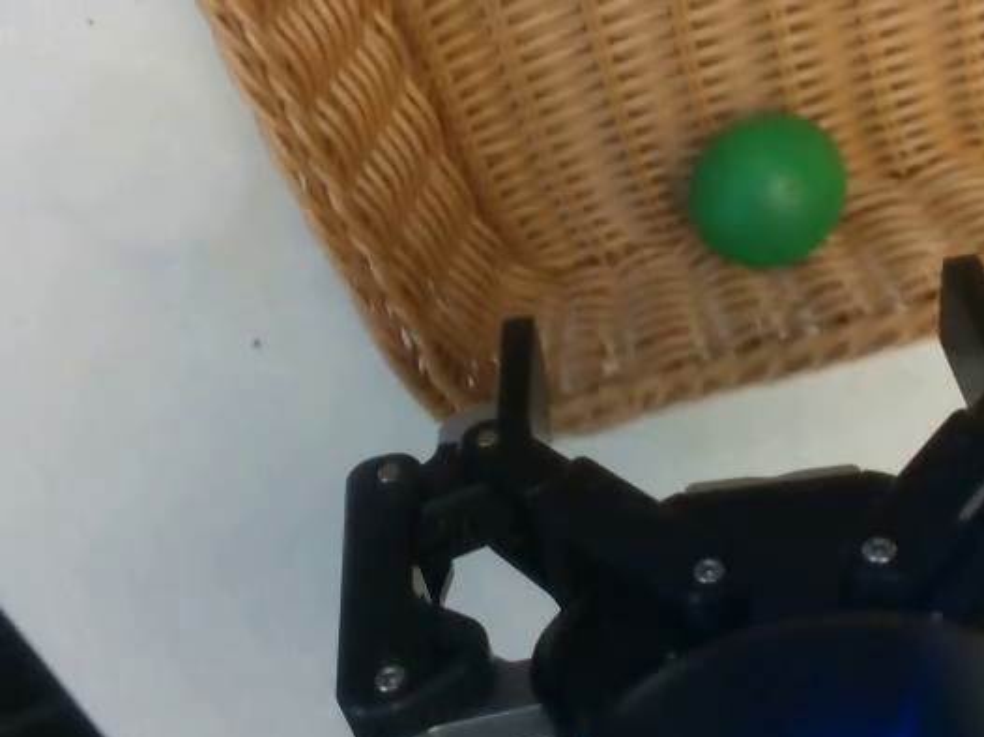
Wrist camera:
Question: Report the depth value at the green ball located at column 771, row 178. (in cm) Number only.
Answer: 30.8

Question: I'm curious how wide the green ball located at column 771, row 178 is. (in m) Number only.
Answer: 0.043

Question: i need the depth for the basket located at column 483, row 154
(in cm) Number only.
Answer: 34.5

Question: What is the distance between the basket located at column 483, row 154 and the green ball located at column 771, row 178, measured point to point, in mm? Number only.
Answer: 91

